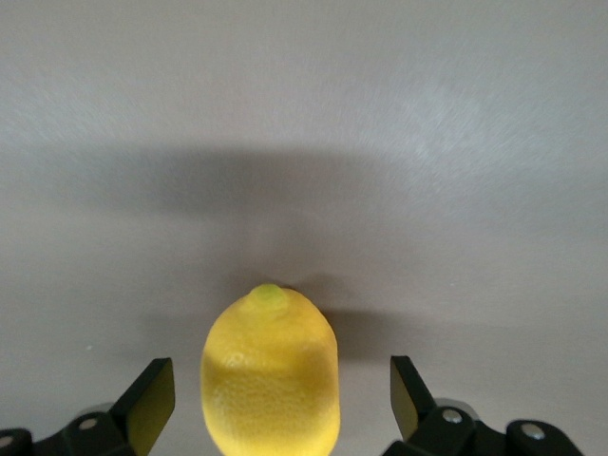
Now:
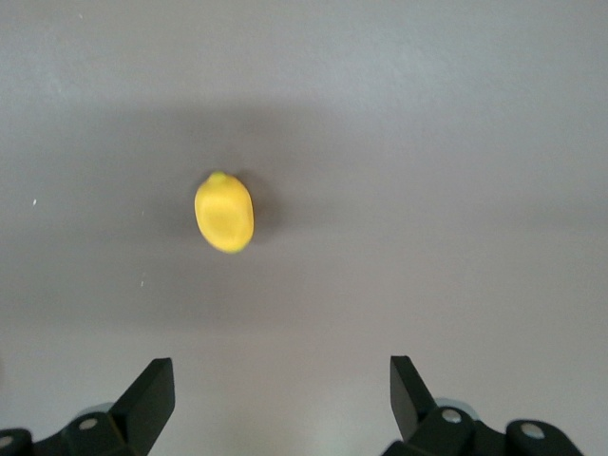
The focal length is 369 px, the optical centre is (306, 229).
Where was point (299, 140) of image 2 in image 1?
[457, 219]
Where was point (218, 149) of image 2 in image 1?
[261, 226]
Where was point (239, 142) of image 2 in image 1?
[314, 213]
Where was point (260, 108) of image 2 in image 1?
[374, 140]
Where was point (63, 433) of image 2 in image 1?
on the gripper
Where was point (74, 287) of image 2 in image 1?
out of view
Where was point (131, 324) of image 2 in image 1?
out of view
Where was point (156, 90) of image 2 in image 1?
[135, 84]
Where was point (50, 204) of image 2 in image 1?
out of view
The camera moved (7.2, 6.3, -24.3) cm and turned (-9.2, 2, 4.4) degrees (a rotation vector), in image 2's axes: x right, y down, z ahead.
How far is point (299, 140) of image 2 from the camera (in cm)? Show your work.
Match in image 1: (457, 219)
Lens distortion: small
Without the rotation = (457, 219) rotated by (9.2, -2, -4.4) degrees = (441, 148)
Disparity in x = 441 - 299 = 142 px
Pixels from centre = 441 - 306 = 135 px
Depth = (focal length · move right - pixels from centre · move ahead) / disparity = (369 · 7.2 - 135 · (-24.3)) / 142 = (2656.8 - (-3280.5)) / 142 = 5937.3 / 142 = 41.8 cm
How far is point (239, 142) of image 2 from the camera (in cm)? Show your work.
Match in image 1: (314, 213)
Lens distortion: small
Without the rotation = (314, 213) rotated by (9.2, -2, -4.4) degrees = (298, 153)
Disparity in x = 298 - 239 = 59 px
Pixels from centre = 298 - 306 = -8 px
Depth = (focal length · move right - pixels from centre · move ahead) / disparity = (369 · 7.2 - (-8) · (-24.3)) / 59 = (2656.8 - 194.4) / 59 = 2462.4 / 59 = 41.7 cm
